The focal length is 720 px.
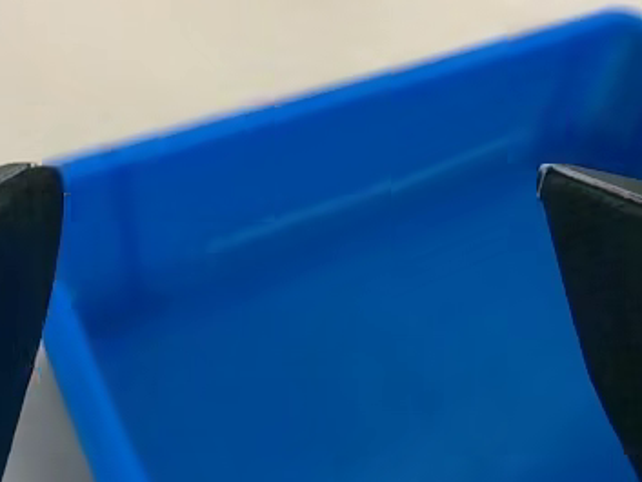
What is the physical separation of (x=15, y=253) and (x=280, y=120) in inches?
6.75

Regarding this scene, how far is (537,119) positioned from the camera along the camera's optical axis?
0.33 metres

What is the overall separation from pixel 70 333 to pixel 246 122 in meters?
0.10

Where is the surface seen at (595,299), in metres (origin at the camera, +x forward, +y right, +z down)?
(0.089, 0.033, 0.007)

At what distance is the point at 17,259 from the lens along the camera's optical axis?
0.08 metres

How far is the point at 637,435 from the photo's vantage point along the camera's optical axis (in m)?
0.08

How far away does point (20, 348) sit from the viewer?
0.261 feet

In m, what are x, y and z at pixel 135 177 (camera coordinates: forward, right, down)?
(0.223, -0.059, -0.020)

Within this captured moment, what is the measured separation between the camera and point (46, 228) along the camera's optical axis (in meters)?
0.09

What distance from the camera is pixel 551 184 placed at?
0.327 feet

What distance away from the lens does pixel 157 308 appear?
0.25 m

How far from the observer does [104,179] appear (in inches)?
8.54

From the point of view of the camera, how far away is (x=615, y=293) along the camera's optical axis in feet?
0.28

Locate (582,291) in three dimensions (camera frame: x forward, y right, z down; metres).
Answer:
(0.093, 0.033, 0.006)
